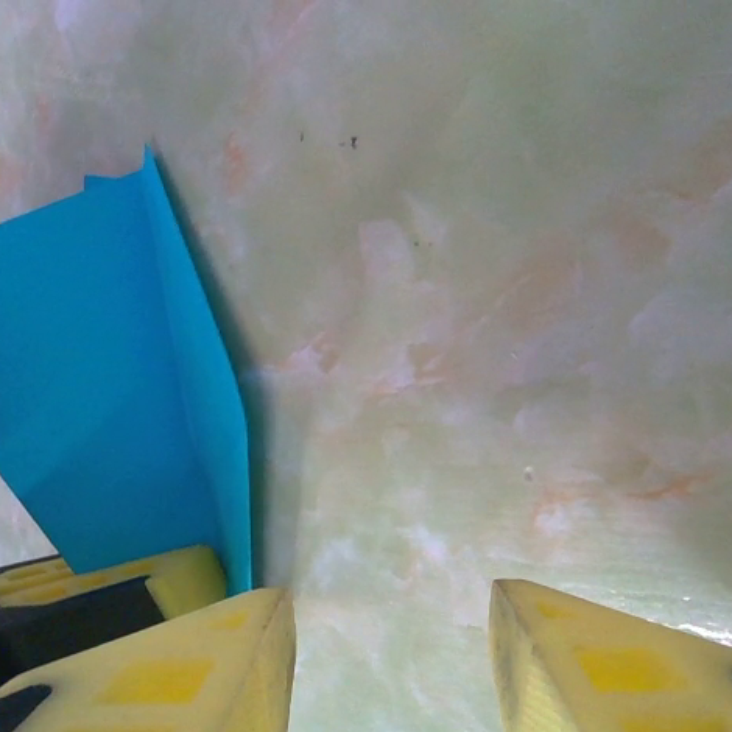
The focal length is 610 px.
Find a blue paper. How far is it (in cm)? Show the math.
Position in the image: (61, 330)
Opposite edges: (9, 221), (159, 551)
Span in pixels = sqrt((159 - 9)**2 + (551 - 221)**2) = 362 px
True span ~ 10.7 cm
Distance = focal length * true span / span in pixels = 610 * 10.7 / 362 = 18.0 cm
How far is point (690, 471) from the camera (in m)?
0.10
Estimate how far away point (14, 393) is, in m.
0.17
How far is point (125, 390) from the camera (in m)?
0.18
